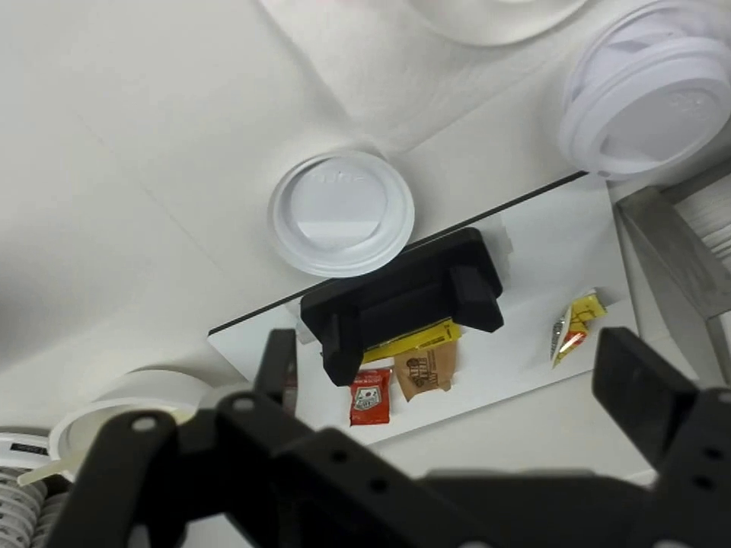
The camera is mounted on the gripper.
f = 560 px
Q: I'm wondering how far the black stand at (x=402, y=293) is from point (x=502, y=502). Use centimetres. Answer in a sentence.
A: Going straight from point (x=502, y=502) to the black stand at (x=402, y=293) covers 29.5 cm.
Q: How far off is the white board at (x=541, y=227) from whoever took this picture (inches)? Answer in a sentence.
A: From the viewpoint of this photo, the white board at (x=541, y=227) is 15.0 in away.
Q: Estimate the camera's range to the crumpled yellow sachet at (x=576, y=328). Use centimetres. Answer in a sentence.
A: From the lens, the crumpled yellow sachet at (x=576, y=328) is about 42.5 cm away.
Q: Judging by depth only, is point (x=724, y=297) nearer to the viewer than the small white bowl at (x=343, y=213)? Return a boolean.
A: true
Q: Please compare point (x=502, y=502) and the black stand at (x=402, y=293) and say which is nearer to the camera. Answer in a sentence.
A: Between the black stand at (x=402, y=293) and point (x=502, y=502), the nearer to the camera turns out to be point (x=502, y=502).
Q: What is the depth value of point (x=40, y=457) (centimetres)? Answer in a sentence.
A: Relative to the camera, point (x=40, y=457) sits at a depth of 45.5 cm.
